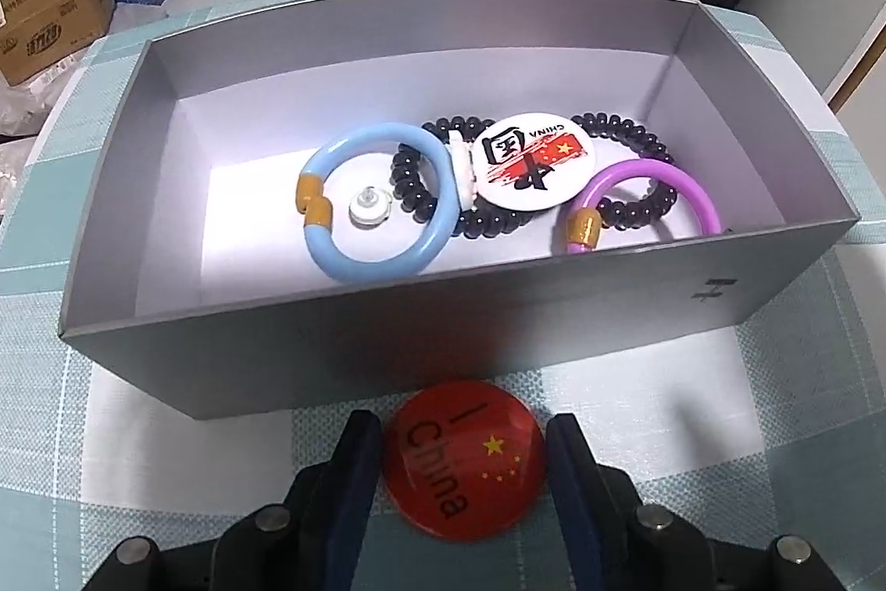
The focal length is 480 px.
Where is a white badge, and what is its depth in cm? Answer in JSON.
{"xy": [532, 162], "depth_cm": 14.6}
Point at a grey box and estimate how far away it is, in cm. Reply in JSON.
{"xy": [198, 293], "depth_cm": 13.6}
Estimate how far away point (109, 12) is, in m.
0.662
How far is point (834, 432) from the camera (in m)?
0.129
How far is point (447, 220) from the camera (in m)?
0.135
